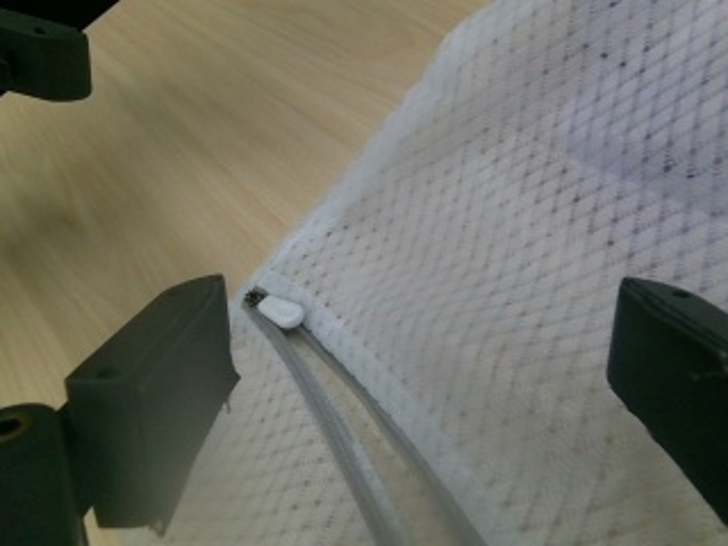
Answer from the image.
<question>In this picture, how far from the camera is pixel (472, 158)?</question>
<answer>roughly 18.4 centimeters</answer>
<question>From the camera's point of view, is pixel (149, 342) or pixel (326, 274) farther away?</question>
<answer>pixel (326, 274)</answer>
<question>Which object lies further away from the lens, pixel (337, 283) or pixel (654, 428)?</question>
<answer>pixel (337, 283)</answer>
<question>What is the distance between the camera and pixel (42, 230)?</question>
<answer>roughly 27.5 centimeters</answer>
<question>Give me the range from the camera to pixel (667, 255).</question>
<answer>roughly 14.5 centimeters</answer>
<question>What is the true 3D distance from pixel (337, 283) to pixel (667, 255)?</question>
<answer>roughly 11.2 centimeters</answer>
